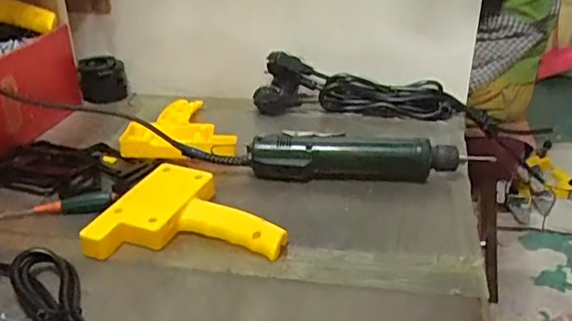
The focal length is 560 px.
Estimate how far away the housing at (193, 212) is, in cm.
51.3
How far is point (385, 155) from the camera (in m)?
0.57
